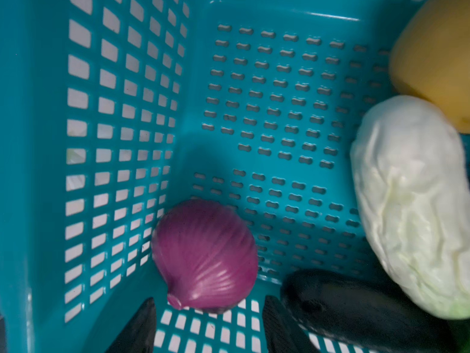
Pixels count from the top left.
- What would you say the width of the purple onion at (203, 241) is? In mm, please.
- 61 mm
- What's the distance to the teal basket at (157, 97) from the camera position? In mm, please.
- 123 mm
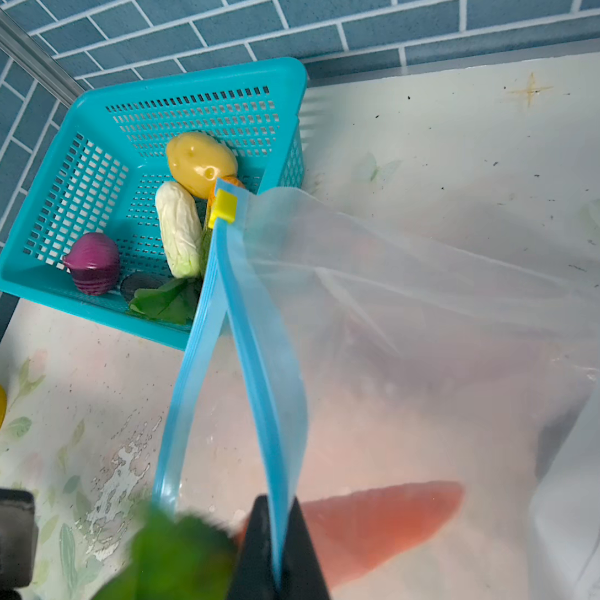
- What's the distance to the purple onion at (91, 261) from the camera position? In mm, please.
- 458 mm
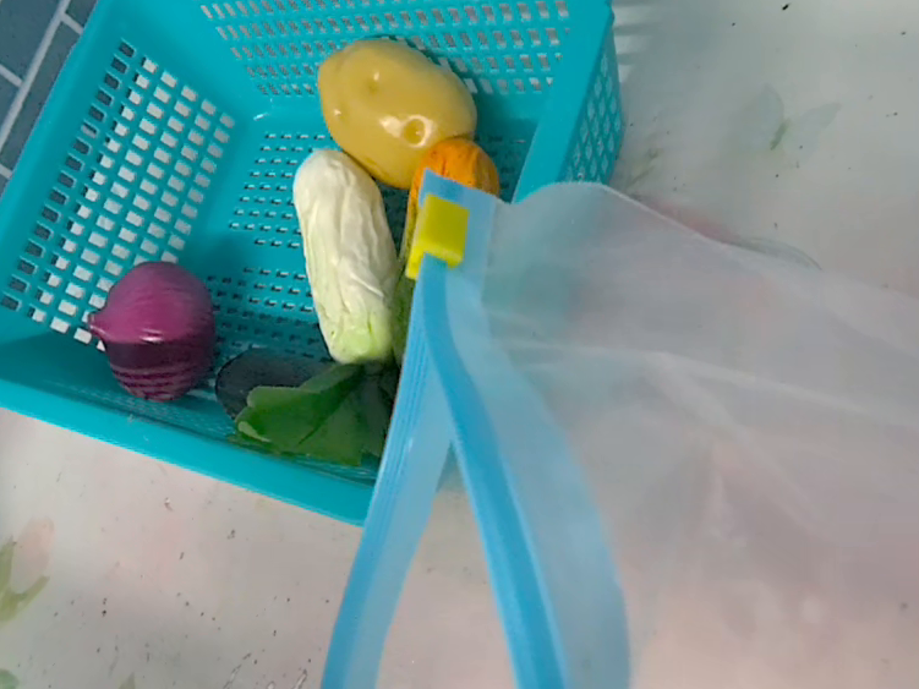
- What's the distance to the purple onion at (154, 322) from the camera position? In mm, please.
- 459 mm
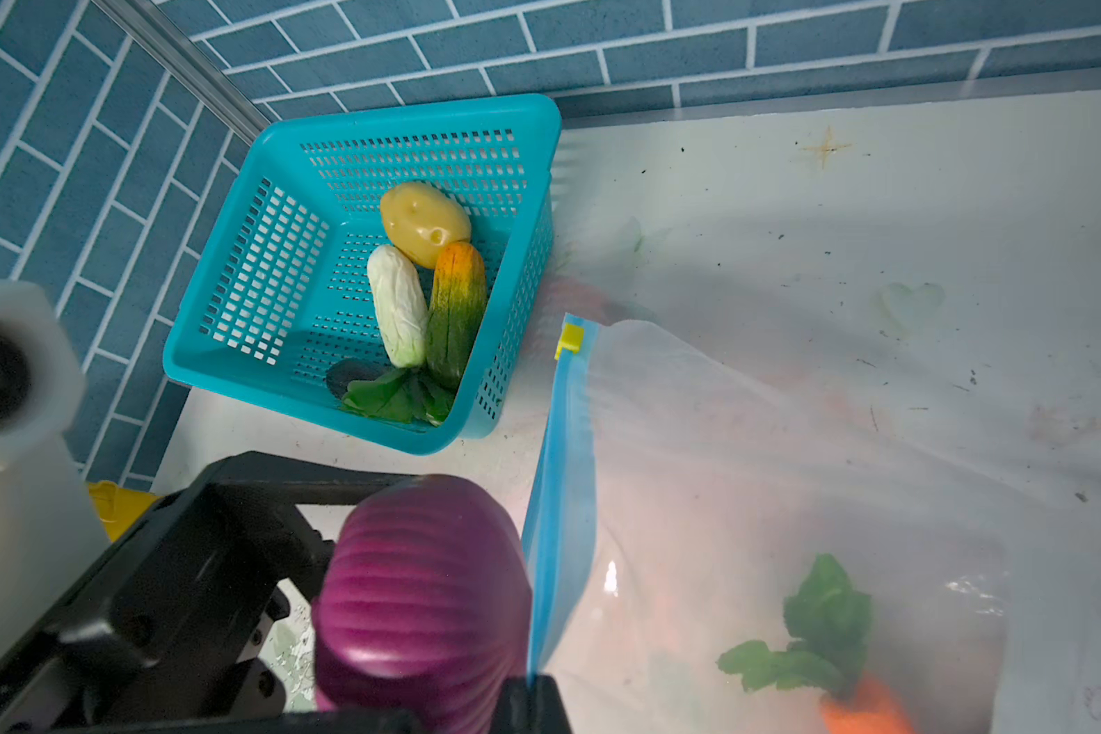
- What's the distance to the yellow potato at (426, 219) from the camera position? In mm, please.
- 418 mm
